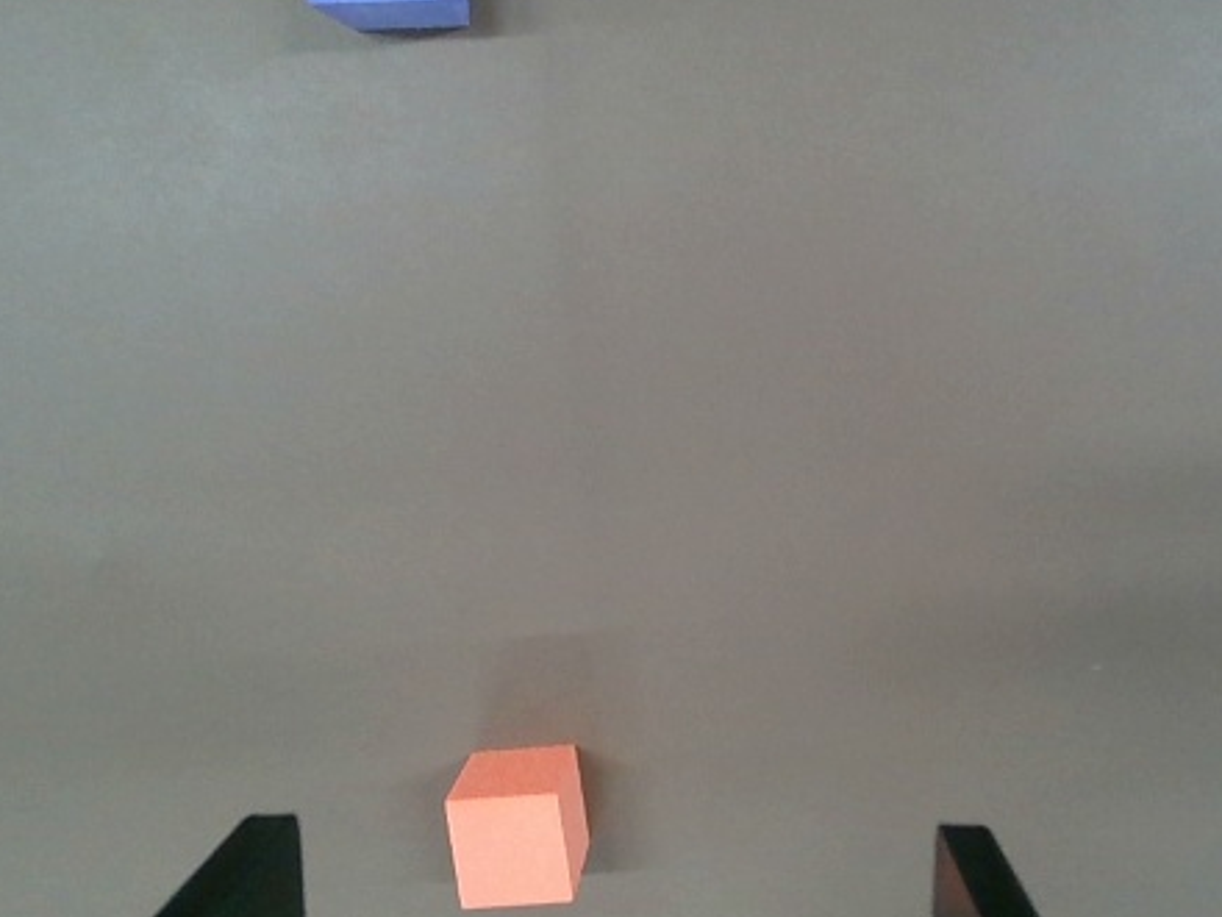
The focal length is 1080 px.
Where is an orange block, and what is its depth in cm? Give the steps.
Position in the image: (515, 807)
Edges: (511, 751), (523, 904)
Apparent size = √((523 − 511)² + (904 − 751)²) = 153 px
True size ≈ 8.0 cm
Depth = focal length × true size ÷ apparent size = 1080 × 8.0 ÷ 153 = 56.5 cm
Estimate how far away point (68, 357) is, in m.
0.58
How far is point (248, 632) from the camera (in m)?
0.61
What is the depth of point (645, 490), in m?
0.58
